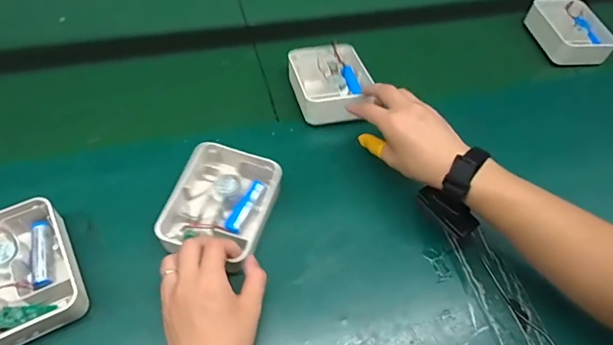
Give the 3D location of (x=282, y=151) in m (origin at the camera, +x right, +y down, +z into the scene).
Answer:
(-0.030, -0.027, 0.569)

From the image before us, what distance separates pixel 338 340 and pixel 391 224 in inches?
5.73

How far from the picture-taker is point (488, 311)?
1.552 ft

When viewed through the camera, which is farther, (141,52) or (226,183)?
(141,52)

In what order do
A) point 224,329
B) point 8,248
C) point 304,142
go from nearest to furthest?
point 224,329 → point 8,248 → point 304,142

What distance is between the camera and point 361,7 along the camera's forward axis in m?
0.95

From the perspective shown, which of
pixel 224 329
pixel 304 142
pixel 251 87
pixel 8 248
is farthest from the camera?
pixel 251 87

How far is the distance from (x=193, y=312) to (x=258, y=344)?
9.7 centimetres

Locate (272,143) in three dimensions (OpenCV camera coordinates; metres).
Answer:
(-0.044, -0.038, 0.577)

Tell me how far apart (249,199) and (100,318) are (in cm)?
19.3

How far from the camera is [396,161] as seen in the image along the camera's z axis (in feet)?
1.58

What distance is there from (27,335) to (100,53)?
1.425ft

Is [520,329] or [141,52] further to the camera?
[141,52]

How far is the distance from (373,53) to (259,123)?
272mm

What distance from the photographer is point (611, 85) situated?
2.232 feet

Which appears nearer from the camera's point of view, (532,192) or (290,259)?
(532,192)

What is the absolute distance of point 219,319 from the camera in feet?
1.24

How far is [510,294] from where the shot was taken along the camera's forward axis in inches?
19.00

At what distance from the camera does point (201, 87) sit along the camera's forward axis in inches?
25.96

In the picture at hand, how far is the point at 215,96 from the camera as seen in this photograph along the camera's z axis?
0.65 metres

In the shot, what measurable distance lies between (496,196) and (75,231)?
1.465 feet

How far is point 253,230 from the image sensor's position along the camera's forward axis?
1.508 ft

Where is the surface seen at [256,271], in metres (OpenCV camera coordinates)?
(-0.047, 0.094, 0.419)
